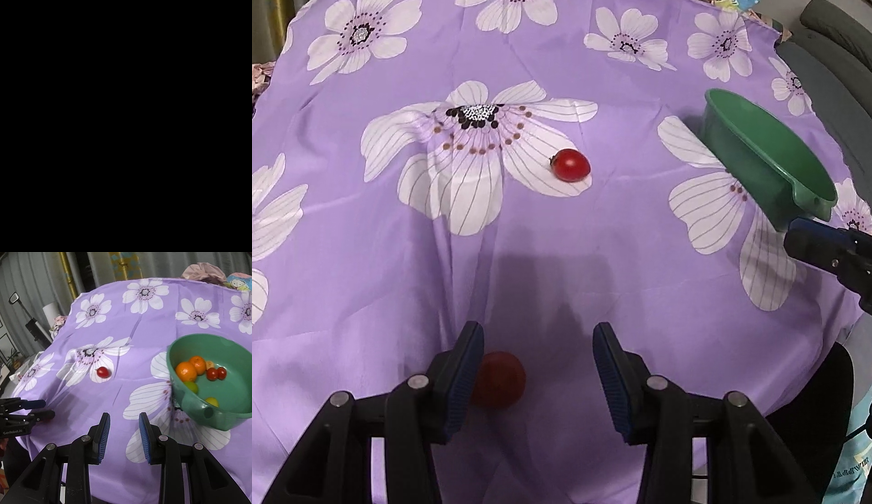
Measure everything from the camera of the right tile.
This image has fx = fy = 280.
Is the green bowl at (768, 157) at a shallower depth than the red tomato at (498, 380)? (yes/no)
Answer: No
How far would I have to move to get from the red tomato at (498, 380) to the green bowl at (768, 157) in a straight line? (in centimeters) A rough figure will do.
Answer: It comes to 27 centimeters.
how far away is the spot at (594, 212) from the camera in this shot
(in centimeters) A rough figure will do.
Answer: I'd estimate 22 centimeters.
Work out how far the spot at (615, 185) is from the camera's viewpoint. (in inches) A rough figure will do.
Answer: Estimated at 9 inches.
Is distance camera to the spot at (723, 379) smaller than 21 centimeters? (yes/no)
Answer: Yes
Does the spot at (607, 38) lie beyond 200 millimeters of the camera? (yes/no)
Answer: Yes
